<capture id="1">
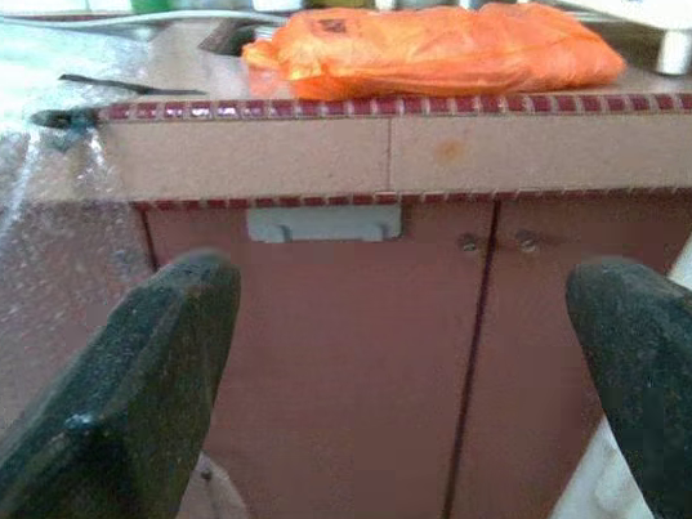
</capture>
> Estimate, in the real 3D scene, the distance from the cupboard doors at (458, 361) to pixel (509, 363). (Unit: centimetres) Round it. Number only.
6
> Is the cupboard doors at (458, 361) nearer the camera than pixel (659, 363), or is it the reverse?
pixel (659, 363)
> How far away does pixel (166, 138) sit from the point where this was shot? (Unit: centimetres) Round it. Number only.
38
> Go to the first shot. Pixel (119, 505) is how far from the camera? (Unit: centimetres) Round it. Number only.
6
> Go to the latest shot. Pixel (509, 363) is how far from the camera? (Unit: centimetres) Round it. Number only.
62
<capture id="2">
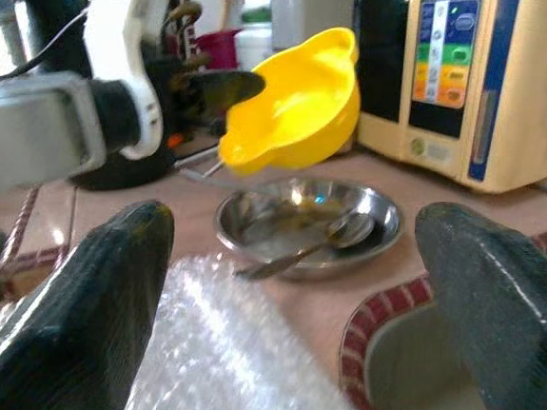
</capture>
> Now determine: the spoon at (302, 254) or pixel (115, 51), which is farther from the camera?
spoon at (302, 254)
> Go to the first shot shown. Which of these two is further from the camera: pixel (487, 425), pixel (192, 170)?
pixel (487, 425)
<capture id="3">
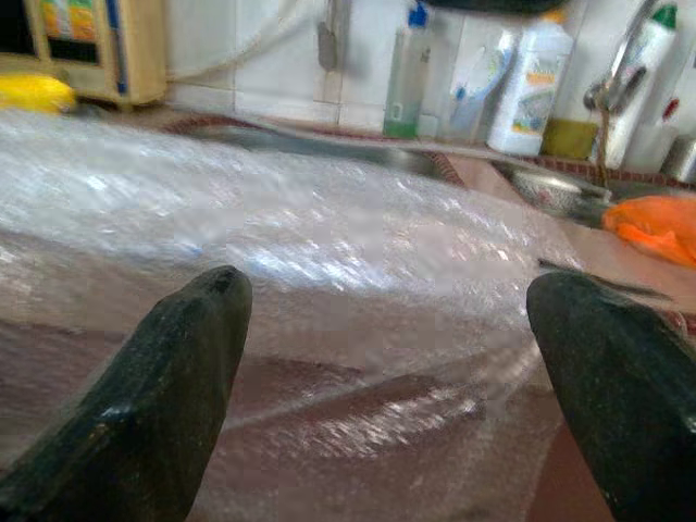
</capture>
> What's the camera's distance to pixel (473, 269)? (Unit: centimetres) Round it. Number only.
29
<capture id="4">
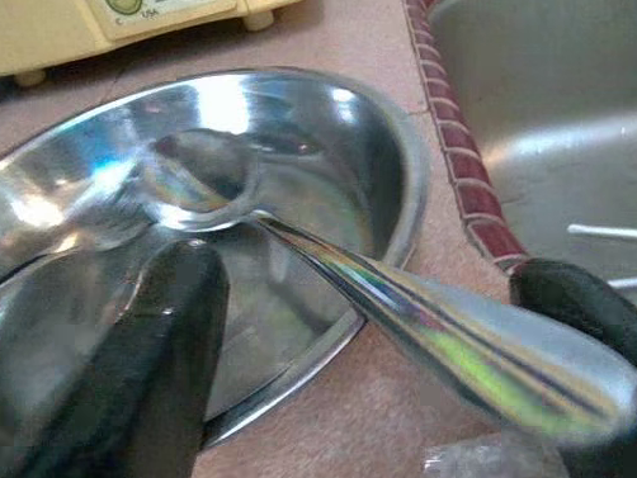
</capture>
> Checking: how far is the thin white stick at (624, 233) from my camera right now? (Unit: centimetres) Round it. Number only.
33
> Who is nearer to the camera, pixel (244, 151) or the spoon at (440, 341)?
spoon at (440, 341)
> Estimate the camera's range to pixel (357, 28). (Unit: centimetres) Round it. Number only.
30
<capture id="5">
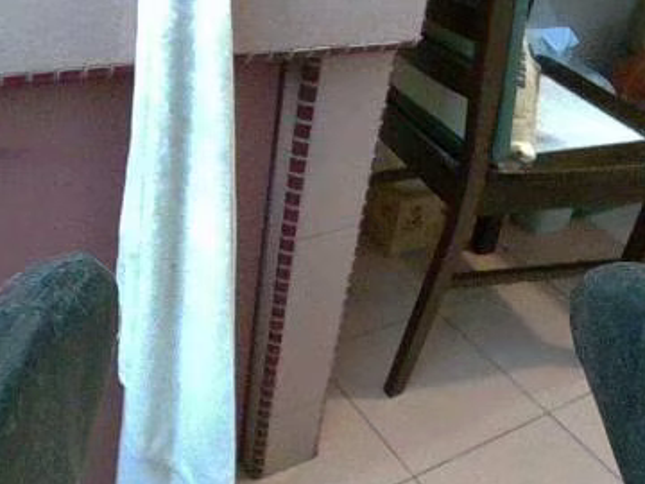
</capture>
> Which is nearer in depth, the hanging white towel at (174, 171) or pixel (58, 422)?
pixel (58, 422)
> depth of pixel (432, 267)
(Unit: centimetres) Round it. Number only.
105
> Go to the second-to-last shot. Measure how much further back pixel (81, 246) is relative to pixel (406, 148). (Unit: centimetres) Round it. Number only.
3
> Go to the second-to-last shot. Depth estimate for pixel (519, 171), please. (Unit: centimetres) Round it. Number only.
39
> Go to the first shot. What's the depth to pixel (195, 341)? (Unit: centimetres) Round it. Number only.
8
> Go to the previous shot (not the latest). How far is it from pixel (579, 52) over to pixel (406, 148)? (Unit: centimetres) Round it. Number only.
29
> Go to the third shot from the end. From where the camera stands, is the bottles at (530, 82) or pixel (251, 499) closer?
pixel (251, 499)
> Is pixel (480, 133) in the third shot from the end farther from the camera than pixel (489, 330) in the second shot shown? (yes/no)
yes
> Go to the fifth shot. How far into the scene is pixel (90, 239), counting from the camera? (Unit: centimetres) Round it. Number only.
66
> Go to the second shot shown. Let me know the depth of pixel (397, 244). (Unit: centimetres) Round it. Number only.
33
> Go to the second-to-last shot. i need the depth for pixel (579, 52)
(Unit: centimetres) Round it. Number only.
36
